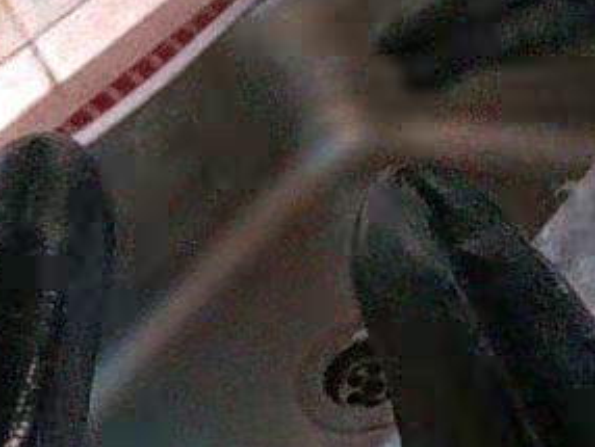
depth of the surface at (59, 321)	68 millimetres
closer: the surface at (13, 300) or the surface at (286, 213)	the surface at (13, 300)
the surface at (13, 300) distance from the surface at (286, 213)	533 millimetres
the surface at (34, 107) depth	556 millimetres
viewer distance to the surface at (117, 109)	504 millimetres
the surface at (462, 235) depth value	82 millimetres
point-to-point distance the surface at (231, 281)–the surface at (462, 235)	490 millimetres
